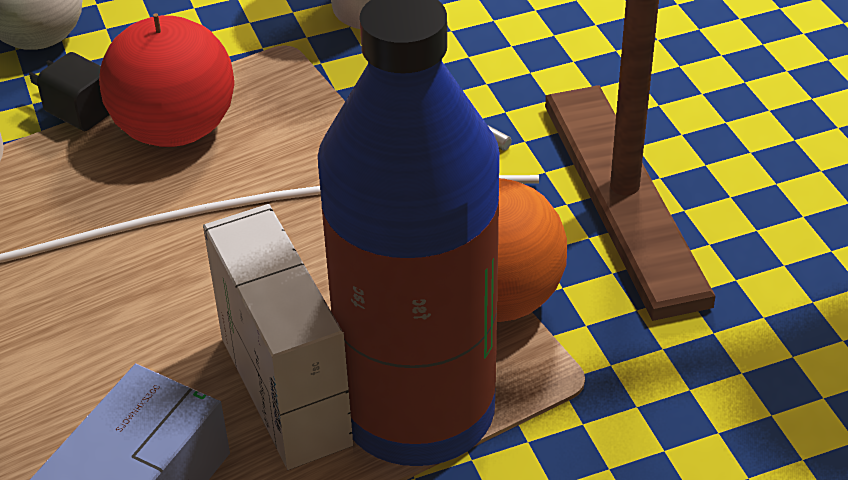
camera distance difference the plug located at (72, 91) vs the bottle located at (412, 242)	23.5 centimetres.
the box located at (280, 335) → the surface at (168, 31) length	22.6 centimetres.
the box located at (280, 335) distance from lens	60.1 centimetres.
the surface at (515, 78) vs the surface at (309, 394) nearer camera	The surface at (309, 394).
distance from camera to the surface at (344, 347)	60.9 centimetres.
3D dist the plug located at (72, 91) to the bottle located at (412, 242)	30.4 centimetres.
